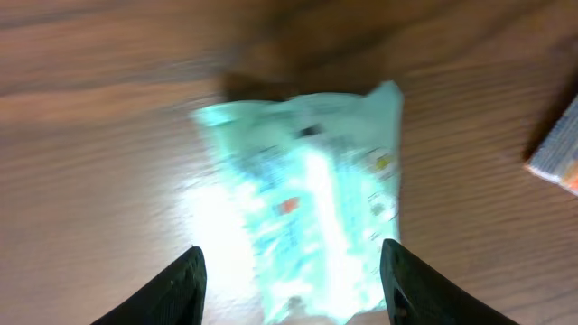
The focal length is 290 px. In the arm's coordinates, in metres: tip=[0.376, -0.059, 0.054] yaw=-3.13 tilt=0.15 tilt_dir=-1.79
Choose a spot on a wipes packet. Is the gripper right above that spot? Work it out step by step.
Wipes packet: at (305, 154)
Where the gripper would land: (283, 218)
Offset right in the image ≈ 0.008 m
Offset up in the image ≈ 0.029 m
Image right, in the arm's axes = (cos(yaw), sin(yaw)) = (cos(-3.13), sin(-3.13)) = (-1.000, -0.012)
Image up, in the arm's axes = (-sin(yaw), cos(yaw)) = (0.012, -1.000)
Move = offset right × image right + offset up × image up = 0.008 × (-1.000, -0.012) + 0.029 × (0.012, -1.000) = (-0.008, -0.029) m
New position = tip + move = (0.376, -0.059) + (-0.008, -0.029) = (0.368, -0.088) m
Distance to move = √((-0.008)² + (-0.029)²) = 0.030 m
Lined up (within 0.02 m)? 0.030 ≥ 0.02, so no
